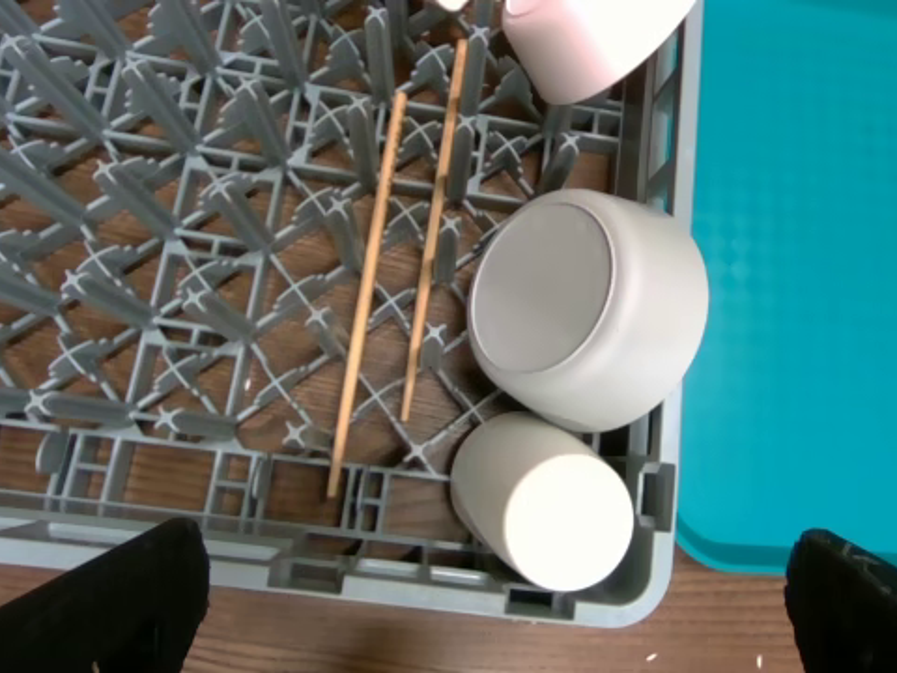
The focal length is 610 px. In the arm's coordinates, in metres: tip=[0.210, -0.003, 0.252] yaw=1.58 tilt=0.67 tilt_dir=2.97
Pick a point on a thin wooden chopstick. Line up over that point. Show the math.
Thin wooden chopstick: at (400, 96)
Going straight down, the gripper lands at: (434, 489)
Error right in the image: about -0.027 m
Error up in the image: about 0.229 m
Image right, in the arm's axes = (cos(yaw), sin(yaw)) = (cos(1.58), sin(1.58)) = (-0.009, 1.000)
Image up, in the arm's axes = (-sin(yaw), cos(yaw)) = (-1.000, -0.009)
Move = error right * image right + error up * image up = -0.027 * (-0.009, 1.000) + 0.229 * (-1.000, -0.009) = (-0.229, -0.029) m
Goal = tip + move = (0.210, -0.003) + (-0.229, -0.029) = (-0.019, -0.032) m
Length of the move = sqrt((-0.229)^2 + (-0.029)^2) = 0.231 m
Lined up to begin with (within 0.02 m)? 0.231 >= 0.02, so no
